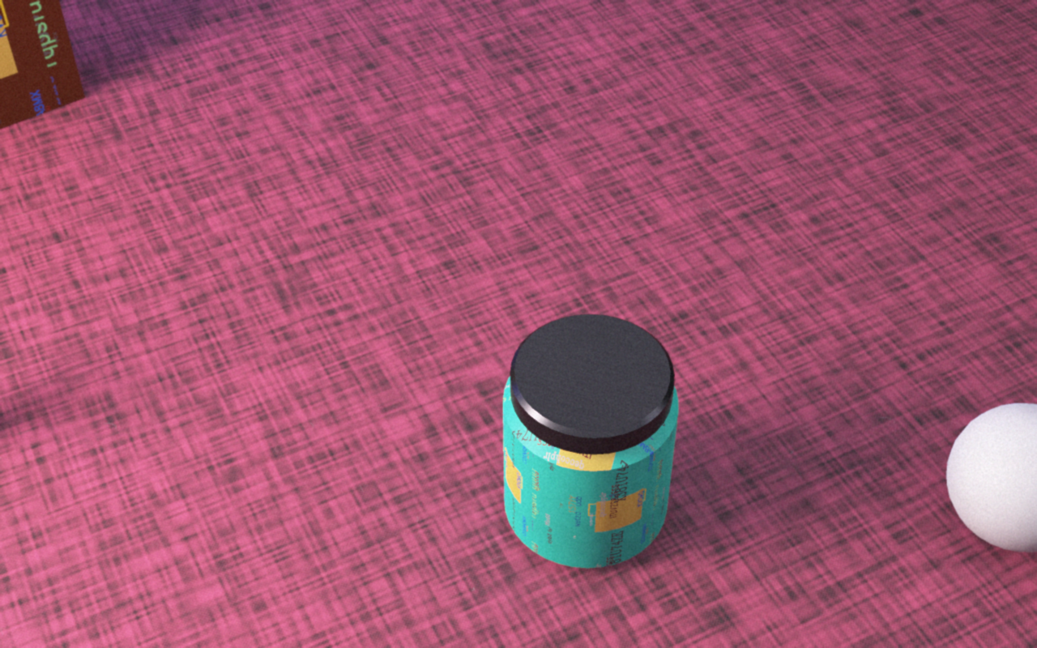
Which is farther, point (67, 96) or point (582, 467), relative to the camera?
point (67, 96)

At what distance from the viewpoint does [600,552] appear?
672mm

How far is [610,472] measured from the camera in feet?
2.067

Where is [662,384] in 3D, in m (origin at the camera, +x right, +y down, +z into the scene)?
(0.060, 0.025, 0.634)

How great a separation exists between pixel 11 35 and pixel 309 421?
307 mm

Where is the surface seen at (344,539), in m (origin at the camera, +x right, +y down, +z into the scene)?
(-0.080, 0.099, 0.699)

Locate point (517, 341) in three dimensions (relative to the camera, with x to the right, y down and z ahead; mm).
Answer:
(-1, 9, 783)

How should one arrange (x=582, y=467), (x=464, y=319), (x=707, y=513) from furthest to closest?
(x=464, y=319) → (x=707, y=513) → (x=582, y=467)

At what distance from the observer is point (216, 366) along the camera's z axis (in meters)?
0.771

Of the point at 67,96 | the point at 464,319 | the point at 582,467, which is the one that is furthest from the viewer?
the point at 67,96

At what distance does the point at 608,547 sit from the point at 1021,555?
19.1 cm

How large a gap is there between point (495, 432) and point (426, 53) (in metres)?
0.309

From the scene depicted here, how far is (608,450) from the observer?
0.624 meters

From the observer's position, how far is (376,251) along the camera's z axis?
0.829 meters

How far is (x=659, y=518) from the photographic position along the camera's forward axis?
684 mm

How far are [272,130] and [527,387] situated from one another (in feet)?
1.105

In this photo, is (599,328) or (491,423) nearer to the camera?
(599,328)

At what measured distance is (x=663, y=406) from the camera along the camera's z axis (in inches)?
24.73

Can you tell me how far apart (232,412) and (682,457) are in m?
0.223

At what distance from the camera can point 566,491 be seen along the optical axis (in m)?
0.641

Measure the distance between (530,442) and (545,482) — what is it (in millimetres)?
20

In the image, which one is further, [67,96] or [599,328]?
[67,96]

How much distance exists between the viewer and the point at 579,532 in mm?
661
